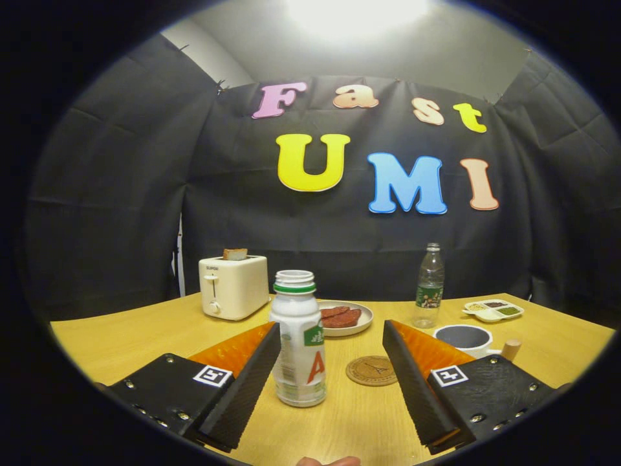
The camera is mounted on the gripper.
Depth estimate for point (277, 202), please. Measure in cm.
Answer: around 84.5 cm
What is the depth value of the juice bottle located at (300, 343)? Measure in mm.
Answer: around 151 mm
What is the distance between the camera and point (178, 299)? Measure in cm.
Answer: around 54.8 cm
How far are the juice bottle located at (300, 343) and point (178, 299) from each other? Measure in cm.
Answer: around 58.7 cm
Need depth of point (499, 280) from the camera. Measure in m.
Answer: around 0.675 m
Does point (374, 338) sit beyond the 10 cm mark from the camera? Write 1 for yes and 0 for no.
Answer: 1
